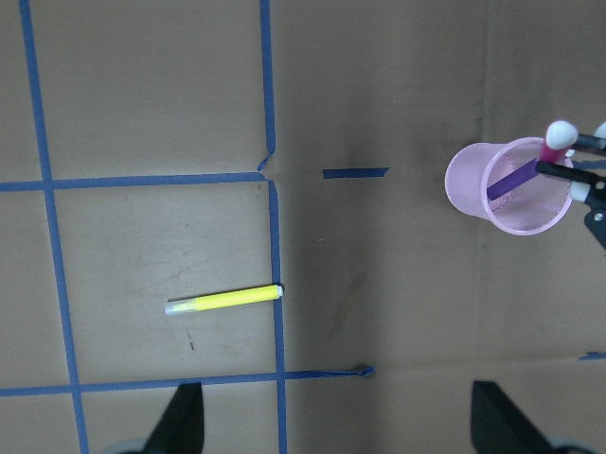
Are my fingertips within 0.19 meters of the pink cup? Return a boolean.
false
